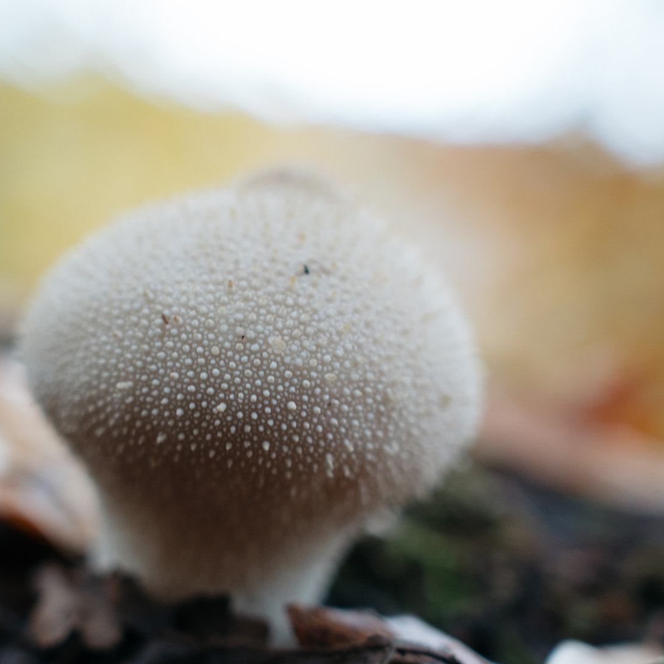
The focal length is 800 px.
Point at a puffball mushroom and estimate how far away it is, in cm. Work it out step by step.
Location: (249, 387)
Endpoints: (51, 420), (473, 345)
Apparent size = sqrt((473 - 51)^2 + (420 - 345)^2) = 429 px
Real size ≈ 3.8 cm
Depth = focal length * real size / apparent size = 800 * 3.8 / 429 = 7.1 cm
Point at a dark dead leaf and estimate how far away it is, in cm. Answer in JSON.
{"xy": [410, 639], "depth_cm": 7.1}
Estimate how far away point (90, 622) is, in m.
0.082
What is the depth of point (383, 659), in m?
0.067
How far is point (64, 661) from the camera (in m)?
0.079
